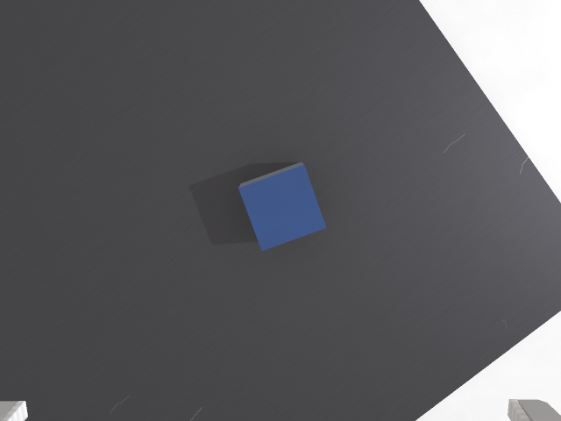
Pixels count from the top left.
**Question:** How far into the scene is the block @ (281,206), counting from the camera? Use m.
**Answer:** ~0.267 metres

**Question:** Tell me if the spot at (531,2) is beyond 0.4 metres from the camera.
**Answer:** nope

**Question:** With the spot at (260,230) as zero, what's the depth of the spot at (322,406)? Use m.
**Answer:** ~0.041 metres

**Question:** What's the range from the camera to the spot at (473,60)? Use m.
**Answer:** ~0.284 metres

